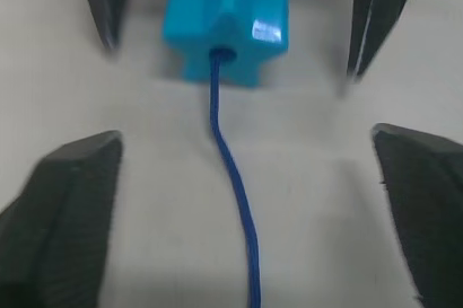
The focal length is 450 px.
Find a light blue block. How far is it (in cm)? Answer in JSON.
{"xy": [227, 0], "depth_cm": 12.0}
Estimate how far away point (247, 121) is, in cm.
13.4
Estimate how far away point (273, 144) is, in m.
0.130
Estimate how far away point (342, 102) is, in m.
0.139
